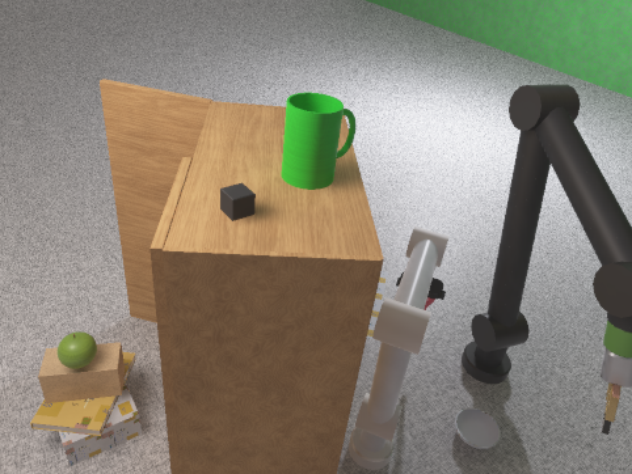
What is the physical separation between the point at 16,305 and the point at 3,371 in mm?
216

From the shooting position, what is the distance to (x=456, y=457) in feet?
3.58

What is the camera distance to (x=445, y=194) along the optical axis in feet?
6.67

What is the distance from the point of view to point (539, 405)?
48.29 inches

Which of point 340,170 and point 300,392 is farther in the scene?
point 340,170

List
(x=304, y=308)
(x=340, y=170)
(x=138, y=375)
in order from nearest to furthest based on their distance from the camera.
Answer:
1. (x=304, y=308)
2. (x=340, y=170)
3. (x=138, y=375)

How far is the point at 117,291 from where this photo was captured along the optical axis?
139.6 cm

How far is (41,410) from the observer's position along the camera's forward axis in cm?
99.0

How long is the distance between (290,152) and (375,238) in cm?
17.1

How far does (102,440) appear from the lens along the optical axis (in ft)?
3.30

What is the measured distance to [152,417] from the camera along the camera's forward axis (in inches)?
43.24

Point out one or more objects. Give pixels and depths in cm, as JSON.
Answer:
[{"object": "mug", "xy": [314, 139], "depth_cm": 66.5}, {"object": "box", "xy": [85, 377], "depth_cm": 98.5}, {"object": "cube", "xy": [237, 202], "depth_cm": 61.4}, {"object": "bowl", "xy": [477, 428], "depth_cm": 115.1}]

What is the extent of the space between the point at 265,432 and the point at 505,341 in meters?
0.67

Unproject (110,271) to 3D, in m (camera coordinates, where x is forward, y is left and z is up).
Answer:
(1.458, 0.583, -0.098)

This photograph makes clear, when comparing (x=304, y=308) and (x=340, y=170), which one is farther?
(x=340, y=170)

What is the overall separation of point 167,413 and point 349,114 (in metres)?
0.50

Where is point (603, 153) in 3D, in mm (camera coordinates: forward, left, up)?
(2554, -1454, 422)

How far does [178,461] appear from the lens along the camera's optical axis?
797 mm
